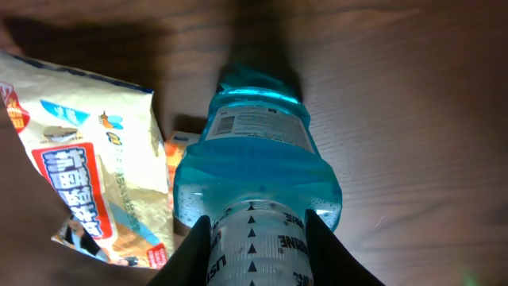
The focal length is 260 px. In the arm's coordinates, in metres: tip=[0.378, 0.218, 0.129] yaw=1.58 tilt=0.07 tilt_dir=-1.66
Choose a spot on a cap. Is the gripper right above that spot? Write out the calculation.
Cap: pixel (258, 237)
Spot straight below the gripper: (264, 115)
Offset right in the image ≈ 0.003 m
Offset up in the image ≈ 0.014 m (as if seen from straight overhead; perspective puts the point's pixel below the landing spot)
Image right, in the arm's axes = (cos(yaw), sin(yaw)) = (cos(1.58), sin(1.58)) = (-0.009, 1.000)
Image up, in the arm's axes = (-sin(yaw), cos(yaw)) = (-1.000, -0.009)
Move = offset right × image right + offset up × image up = 0.003 × (-0.009, 1.000) + 0.014 × (-1.000, -0.009) = (-0.014, 0.003) m
Target = tip + move = (0.378, 0.218) + (-0.014, 0.003) = (0.364, 0.221) m
Distance to move = √((-0.014)² + 0.003²) = 0.014 m
Lined up (within 0.02 m)? 0.014 < 0.02, so yes
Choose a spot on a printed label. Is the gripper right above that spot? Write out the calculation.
Printed label: pixel (254, 123)
Spot straight below the gripper: (264, 115)
Offset right in the image ≈ -0.003 m
Offset up in the image ≈ 0.023 m (as if seen from straight overhead; perspective puts the point's pixel below the landing spot)
Image right, in the arm's axes = (cos(yaw), sin(yaw)) = (cos(1.58), sin(1.58)) = (-0.009, 1.000)
Image up, in the arm's axes = (-sin(yaw), cos(yaw)) = (-1.000, -0.009)
Move = offset right × image right + offset up × image up = -0.003 × (-0.009, 1.000) + 0.023 × (-1.000, -0.009) = (-0.023, -0.003) m
Target = tip + move = (0.378, 0.218) + (-0.023, -0.003) = (0.355, 0.215) m
Distance to move = √((-0.023)² + (-0.003)²) = 0.023 m
Lined up (within 0.02 m)? 0.023 ≥ 0.02, so no
